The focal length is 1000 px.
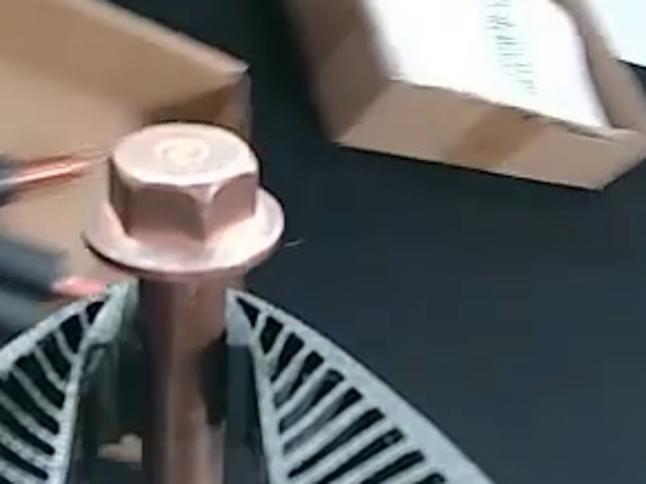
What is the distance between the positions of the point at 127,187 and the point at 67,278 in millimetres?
252

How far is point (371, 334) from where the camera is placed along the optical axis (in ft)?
1.362

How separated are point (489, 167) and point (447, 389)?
0.499 ft

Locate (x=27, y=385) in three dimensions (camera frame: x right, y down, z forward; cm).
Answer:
(-3.2, 1.5, 10.7)

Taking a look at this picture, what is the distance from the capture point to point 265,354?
12.4cm

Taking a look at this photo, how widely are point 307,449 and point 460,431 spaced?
31.4 centimetres

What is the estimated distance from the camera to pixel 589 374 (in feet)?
1.523

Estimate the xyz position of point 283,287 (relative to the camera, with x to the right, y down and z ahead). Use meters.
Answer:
(-0.016, 0.018, 0.406)

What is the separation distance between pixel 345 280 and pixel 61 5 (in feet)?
0.531

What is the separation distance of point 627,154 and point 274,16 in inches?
8.07

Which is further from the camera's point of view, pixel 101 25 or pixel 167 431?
pixel 101 25

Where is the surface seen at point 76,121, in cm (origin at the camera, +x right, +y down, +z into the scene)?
(-10.0, -4.9, 40.0)

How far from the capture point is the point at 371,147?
1.604 ft

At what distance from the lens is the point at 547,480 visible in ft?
1.356

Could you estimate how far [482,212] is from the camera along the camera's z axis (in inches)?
19.83

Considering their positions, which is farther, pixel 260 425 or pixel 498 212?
pixel 498 212

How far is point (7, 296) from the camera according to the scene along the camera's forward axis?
33.4 centimetres

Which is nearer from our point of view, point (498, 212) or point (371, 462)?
point (371, 462)

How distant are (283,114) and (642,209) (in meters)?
0.229

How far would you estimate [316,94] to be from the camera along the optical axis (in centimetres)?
49.6

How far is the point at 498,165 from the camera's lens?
20.73 inches
